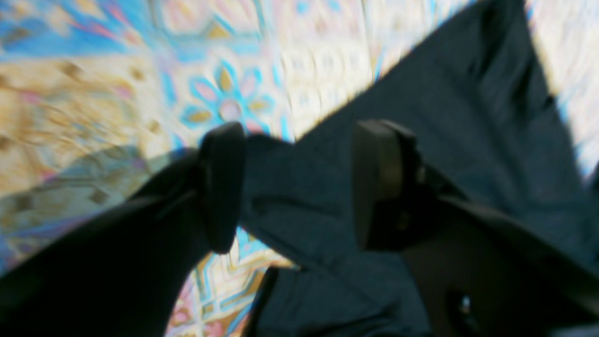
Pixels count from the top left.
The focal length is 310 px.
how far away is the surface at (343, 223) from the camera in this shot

0.264 m.

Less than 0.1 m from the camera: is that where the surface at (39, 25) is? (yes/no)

No.

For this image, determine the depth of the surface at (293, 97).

0.245 m.

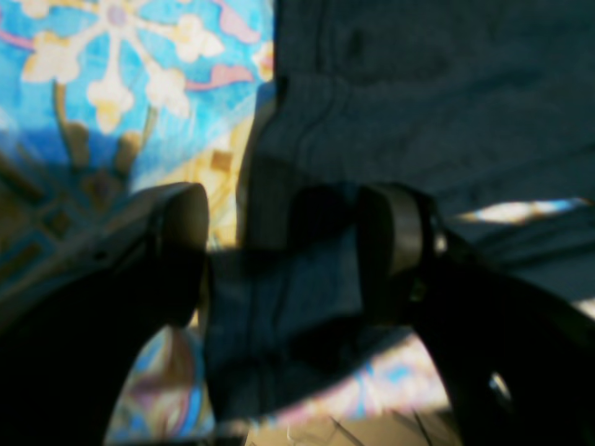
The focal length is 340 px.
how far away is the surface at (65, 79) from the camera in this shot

0.100 m.

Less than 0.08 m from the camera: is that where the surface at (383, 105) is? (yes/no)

No.

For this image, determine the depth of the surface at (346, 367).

0.162 m.

